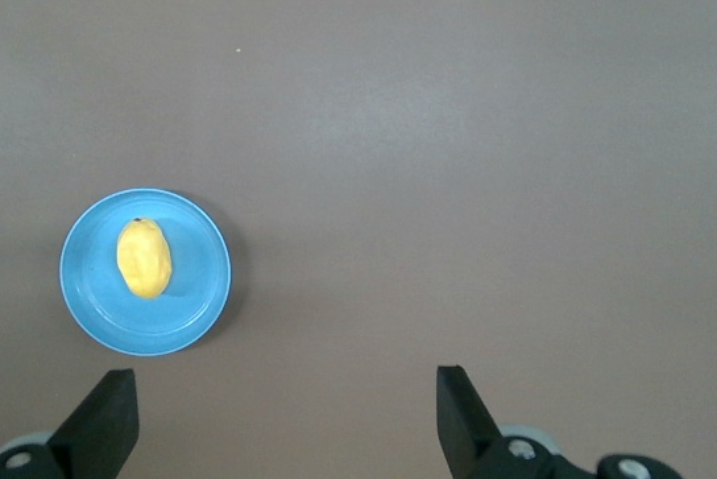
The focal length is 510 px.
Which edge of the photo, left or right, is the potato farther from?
Right

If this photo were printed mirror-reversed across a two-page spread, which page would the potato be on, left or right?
Right

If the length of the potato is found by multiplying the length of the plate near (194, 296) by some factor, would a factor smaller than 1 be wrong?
No

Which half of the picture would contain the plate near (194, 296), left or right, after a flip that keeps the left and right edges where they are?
Left

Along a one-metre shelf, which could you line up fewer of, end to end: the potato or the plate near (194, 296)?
The plate

